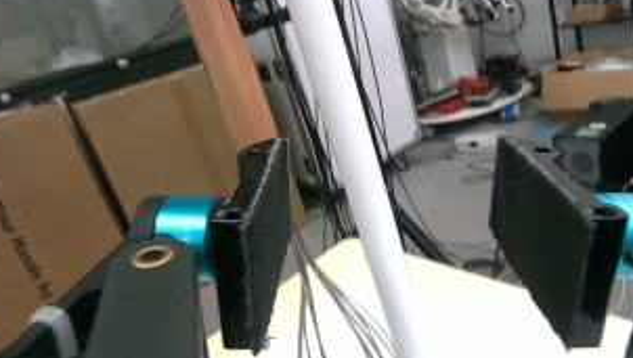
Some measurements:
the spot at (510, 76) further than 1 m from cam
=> Yes.
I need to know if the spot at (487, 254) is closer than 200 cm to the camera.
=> Yes.
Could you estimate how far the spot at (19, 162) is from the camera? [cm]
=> 164.4 cm.
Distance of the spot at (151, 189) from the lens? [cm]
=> 189.5 cm.
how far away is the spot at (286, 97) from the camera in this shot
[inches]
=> 89.5 in.
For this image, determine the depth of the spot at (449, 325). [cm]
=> 49.0 cm.
